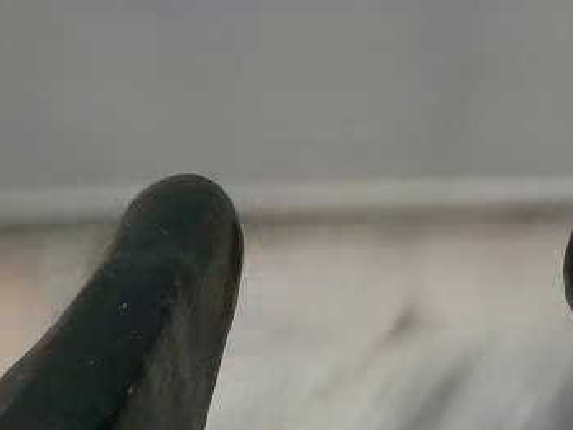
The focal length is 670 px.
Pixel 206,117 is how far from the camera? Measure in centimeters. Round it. Roughly 84cm from the viewpoint.
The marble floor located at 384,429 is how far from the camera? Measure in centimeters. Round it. Roughly 80cm from the viewpoint.
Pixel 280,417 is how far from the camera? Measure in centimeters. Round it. Roughly 82cm from the viewpoint.
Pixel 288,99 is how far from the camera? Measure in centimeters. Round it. Roughly 82cm from the viewpoint.
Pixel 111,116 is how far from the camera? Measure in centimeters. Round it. Roughly 84cm from the viewpoint.
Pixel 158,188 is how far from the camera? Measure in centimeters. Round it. Roughly 10cm from the viewpoint.
